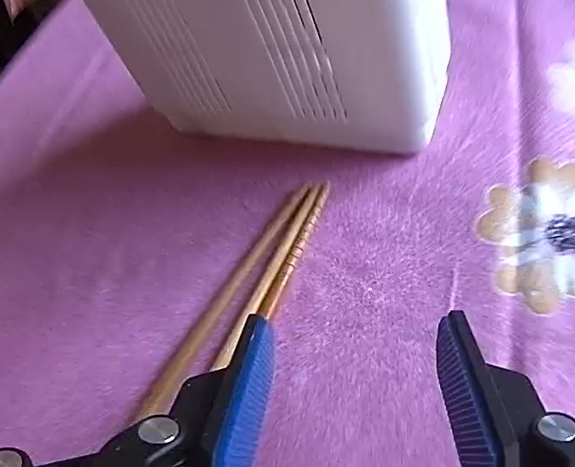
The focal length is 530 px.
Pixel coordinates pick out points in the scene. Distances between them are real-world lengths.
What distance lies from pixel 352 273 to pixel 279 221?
1.53 inches

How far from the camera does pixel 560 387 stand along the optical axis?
0.466 feet

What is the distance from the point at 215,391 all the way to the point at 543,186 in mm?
145

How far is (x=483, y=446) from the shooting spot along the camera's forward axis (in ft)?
0.254

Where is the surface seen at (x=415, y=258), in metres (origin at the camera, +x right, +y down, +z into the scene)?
(0.046, 0.009, 0.183)

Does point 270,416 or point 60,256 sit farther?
point 60,256

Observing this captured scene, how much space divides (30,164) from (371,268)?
225 millimetres

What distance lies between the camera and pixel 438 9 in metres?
0.176

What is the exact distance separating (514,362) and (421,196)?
0.074 meters

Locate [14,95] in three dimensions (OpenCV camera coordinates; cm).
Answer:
(-21.3, -10.1, 35.6)

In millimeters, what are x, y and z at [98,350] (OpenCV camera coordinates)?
(-79, 49, 205)

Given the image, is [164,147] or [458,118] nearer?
[458,118]

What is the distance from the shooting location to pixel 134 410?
186 mm

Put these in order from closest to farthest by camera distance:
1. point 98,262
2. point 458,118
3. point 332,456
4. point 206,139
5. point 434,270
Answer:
point 332,456 < point 434,270 < point 458,118 < point 98,262 < point 206,139

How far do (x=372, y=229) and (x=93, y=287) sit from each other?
12.5 centimetres

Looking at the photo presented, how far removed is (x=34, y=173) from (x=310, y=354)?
20.9cm

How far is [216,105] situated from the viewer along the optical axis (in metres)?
0.224

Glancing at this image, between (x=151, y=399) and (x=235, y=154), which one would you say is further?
(x=235, y=154)

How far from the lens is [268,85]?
199 millimetres

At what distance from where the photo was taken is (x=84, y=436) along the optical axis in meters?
0.186

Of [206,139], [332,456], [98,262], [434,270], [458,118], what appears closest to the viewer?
[332,456]

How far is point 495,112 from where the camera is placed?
0.206m

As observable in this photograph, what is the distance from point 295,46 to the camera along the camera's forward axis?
17.4 cm
